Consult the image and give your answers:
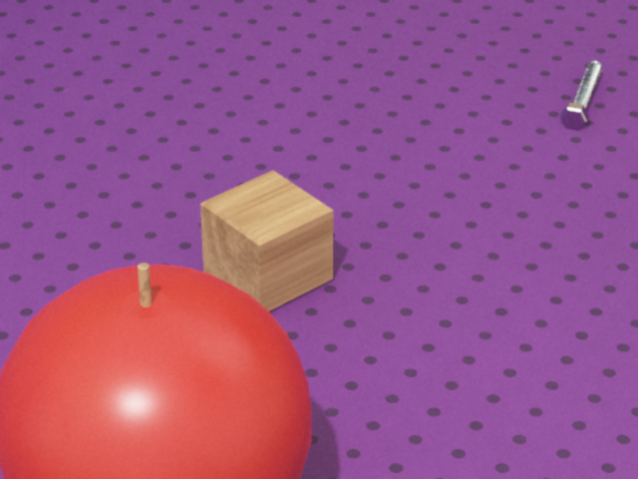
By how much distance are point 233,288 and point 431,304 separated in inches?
4.24

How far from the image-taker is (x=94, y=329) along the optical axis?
1.244ft

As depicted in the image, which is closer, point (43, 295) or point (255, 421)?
point (255, 421)

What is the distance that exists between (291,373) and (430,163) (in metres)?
0.18

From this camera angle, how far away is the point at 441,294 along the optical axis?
0.50 m

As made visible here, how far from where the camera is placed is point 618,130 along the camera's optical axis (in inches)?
22.42

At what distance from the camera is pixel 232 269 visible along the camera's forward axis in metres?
0.49

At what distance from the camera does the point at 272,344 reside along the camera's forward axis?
389 millimetres

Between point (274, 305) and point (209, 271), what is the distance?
0.078 ft

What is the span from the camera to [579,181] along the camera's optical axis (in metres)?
0.55

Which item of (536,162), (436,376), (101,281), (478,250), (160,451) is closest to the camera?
(160,451)

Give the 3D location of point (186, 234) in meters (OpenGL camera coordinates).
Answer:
(-0.039, 0.002, -0.521)

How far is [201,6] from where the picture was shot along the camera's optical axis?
2.094 ft

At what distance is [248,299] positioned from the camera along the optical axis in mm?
398

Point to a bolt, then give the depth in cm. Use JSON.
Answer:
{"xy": [581, 99], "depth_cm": 57.3}

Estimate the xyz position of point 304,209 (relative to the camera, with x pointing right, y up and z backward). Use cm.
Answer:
(-0.4, 0.8, -48.6)

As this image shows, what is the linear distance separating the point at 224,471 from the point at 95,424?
29 mm

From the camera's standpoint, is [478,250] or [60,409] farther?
[478,250]
